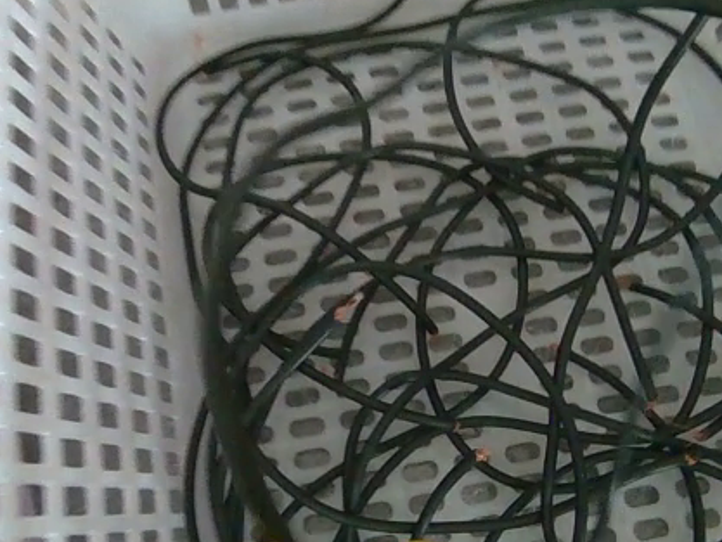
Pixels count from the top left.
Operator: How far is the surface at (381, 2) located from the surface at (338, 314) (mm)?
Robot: 123 millimetres.
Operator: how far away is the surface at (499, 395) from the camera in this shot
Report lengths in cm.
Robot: 20.4 centimetres.
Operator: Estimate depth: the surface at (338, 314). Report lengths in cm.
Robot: 20.8 centimetres.
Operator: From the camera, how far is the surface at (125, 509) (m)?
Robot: 0.157 metres.
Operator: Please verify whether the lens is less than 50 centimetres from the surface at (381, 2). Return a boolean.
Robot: True
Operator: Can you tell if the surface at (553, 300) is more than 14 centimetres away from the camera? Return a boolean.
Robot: True
